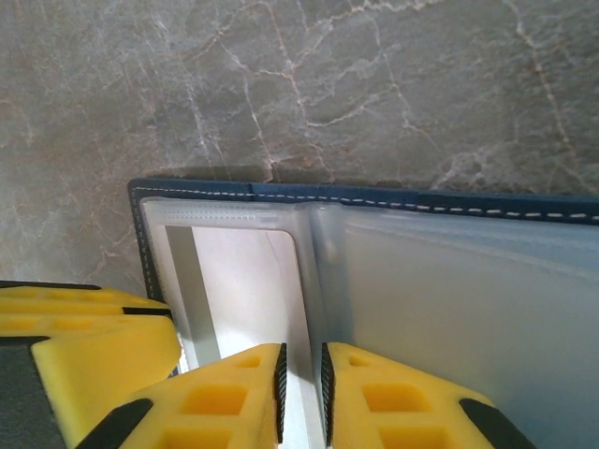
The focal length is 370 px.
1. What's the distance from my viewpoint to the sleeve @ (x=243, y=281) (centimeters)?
about 10.5 centimeters
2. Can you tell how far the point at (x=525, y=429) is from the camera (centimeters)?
about 7.6 centimeters
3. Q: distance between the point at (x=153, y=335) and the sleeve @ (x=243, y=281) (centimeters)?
about 3.2 centimeters
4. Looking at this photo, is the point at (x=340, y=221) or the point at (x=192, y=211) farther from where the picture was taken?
the point at (x=192, y=211)
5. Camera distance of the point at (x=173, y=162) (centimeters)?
about 11.7 centimeters
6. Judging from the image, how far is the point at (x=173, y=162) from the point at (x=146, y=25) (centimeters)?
about 4.0 centimeters
